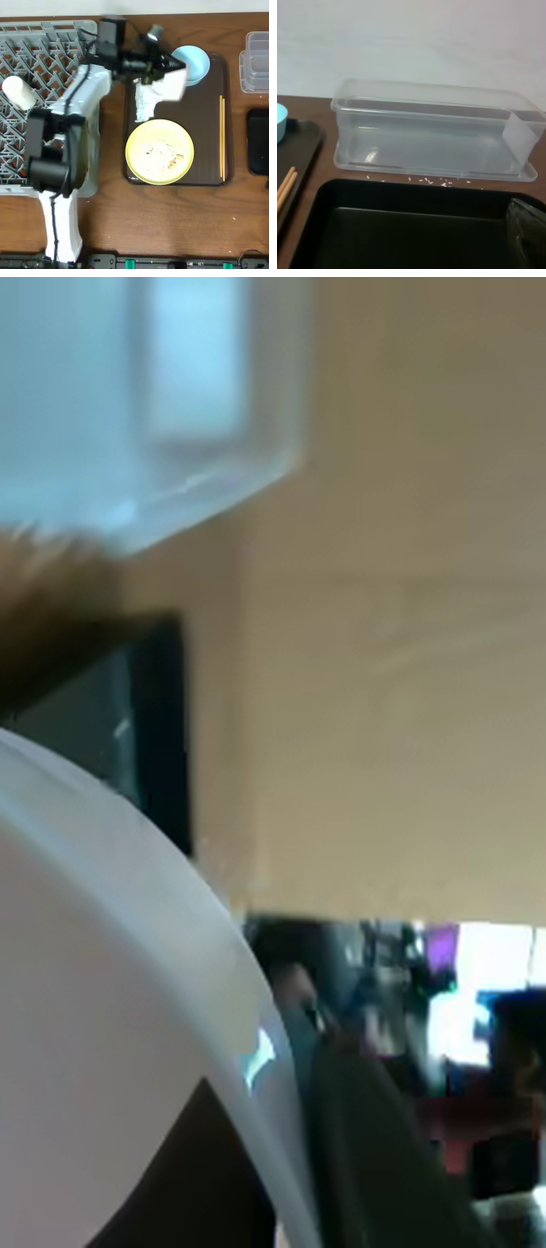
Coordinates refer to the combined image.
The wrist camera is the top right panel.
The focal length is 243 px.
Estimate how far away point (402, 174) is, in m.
0.374
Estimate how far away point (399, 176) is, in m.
0.370
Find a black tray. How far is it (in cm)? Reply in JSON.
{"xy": [427, 232], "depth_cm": 28.8}
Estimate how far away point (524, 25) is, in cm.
52.2
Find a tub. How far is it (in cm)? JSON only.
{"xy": [434, 131], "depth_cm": 37.3}
